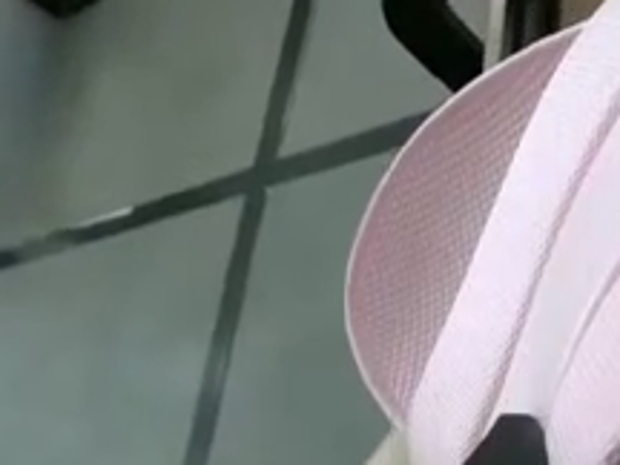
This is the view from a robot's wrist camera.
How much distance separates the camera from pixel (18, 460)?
about 2.47 meters

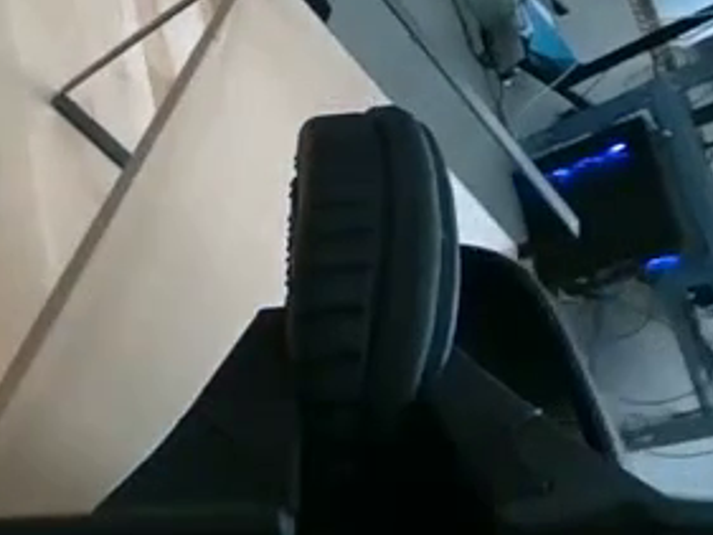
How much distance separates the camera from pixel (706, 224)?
about 2.83 meters

